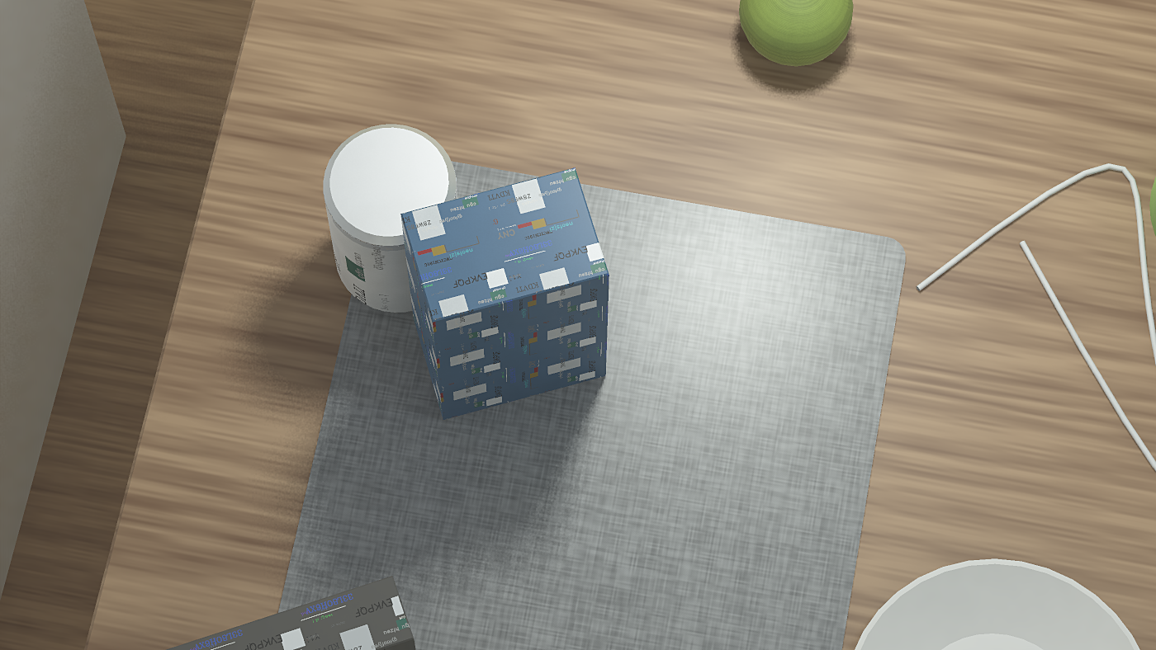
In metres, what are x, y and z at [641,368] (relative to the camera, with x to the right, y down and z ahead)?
(0.037, 0.025, 1.851)

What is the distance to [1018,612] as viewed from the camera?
5.876 ft

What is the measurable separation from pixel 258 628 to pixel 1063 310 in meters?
0.50

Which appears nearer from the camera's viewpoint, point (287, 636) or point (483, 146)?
point (287, 636)

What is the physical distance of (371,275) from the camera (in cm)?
180.9

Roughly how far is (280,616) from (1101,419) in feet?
1.59

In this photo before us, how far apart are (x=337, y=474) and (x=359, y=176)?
0.580 feet

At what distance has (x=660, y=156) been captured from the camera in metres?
1.90

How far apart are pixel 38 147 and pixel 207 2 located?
1.245 feet

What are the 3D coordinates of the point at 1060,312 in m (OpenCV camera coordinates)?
(0.281, -0.007, 1.863)

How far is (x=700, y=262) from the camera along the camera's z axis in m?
1.88

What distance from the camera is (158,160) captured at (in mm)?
2694

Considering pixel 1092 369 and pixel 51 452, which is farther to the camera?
pixel 51 452

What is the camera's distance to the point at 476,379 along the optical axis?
1.79 meters

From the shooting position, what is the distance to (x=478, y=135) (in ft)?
6.25

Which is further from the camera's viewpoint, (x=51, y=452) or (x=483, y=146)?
(x=51, y=452)

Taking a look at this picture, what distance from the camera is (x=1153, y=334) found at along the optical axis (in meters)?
1.86
